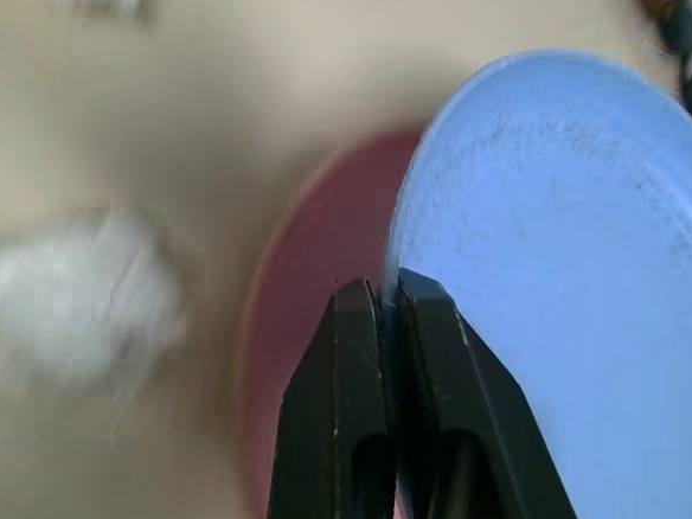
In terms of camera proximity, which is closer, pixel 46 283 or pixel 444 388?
pixel 444 388

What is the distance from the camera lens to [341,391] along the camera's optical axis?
6.4 centimetres

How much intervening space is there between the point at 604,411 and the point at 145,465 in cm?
13.3

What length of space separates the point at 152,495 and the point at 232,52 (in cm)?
14.5

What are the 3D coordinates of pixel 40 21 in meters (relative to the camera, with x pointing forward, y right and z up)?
(0.128, -0.086, 0.067)

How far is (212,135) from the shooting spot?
15.5 centimetres

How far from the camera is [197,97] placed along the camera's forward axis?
154 mm

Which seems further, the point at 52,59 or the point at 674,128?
the point at 674,128

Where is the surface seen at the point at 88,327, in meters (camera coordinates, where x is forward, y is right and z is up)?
(0.116, -0.066, -0.017)

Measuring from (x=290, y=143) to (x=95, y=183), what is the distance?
0.229 ft

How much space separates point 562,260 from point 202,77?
13.5 centimetres

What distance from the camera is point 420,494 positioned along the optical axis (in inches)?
2.67

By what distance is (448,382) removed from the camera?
0.214 ft

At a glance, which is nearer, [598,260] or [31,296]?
[31,296]

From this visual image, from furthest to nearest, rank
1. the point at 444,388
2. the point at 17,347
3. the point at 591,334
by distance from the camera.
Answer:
the point at 591,334
the point at 17,347
the point at 444,388

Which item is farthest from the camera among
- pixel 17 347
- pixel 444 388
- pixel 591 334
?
pixel 591 334

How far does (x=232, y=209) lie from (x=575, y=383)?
118 millimetres

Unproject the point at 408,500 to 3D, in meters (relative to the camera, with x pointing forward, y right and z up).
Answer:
(0.071, 0.009, -0.037)

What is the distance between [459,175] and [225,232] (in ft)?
0.240

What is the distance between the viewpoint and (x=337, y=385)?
0.065 metres

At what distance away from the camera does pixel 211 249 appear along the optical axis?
14.3 centimetres

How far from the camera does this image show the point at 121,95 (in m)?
0.138

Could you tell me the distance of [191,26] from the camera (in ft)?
0.518
